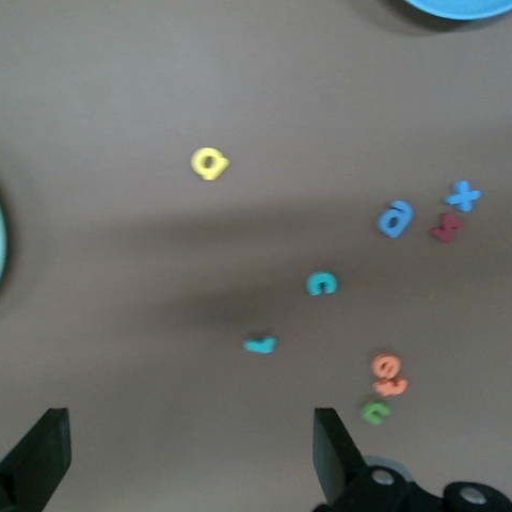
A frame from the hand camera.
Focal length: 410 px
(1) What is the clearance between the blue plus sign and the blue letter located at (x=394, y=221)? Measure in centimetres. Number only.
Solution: 3.6
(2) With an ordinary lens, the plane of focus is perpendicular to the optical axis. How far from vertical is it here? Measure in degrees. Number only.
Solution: 73
